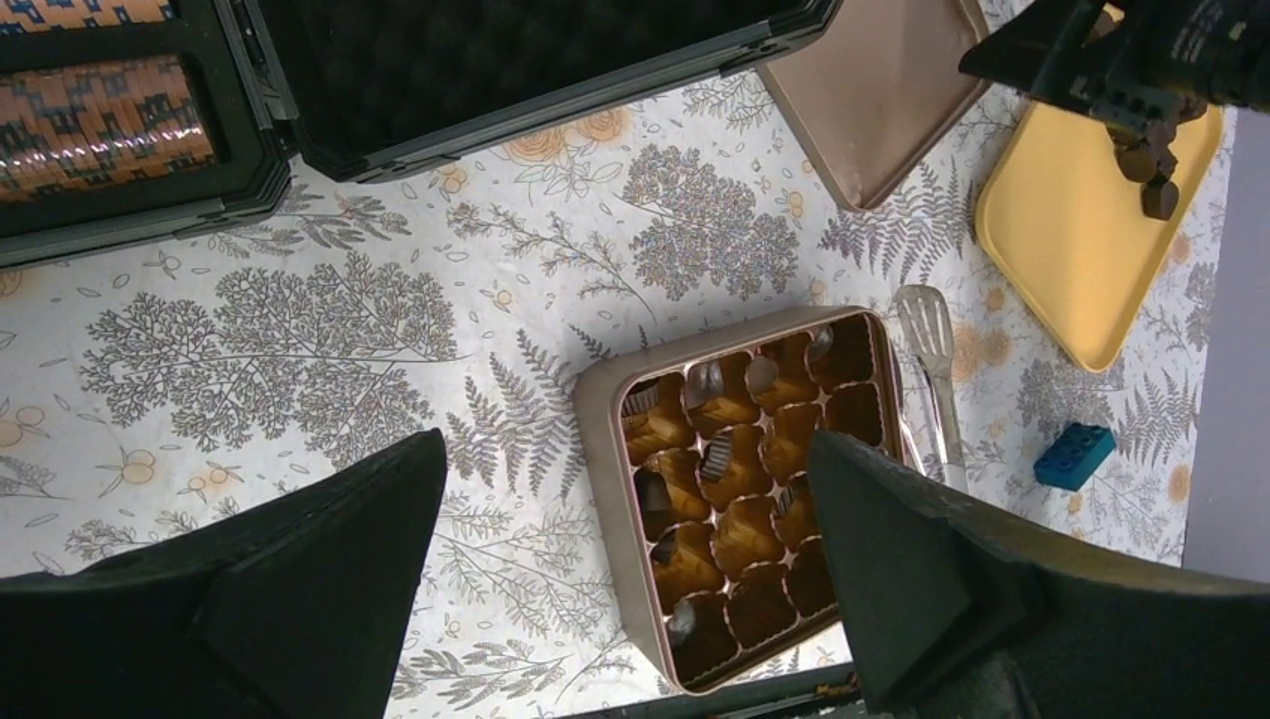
Q1. Let me know the depth of the black case seen at [279, 56].
a. 5 in
b. 2 in
c. 10 in
d. 1 in
A1. c

Q2. I'd like the distance from the camera to the blue brick seen at [1070, 463].
a. 45 in
b. 97 in
c. 21 in
A2. c

Q3. Estimate depth: the yellow tray seen at [1073, 243].
a. 36 in
b. 21 in
A3. b

Q4. Let me know the length of the blue brick seen at [1070, 463]. Use inches. No need to be exact.
A4. 3 in.

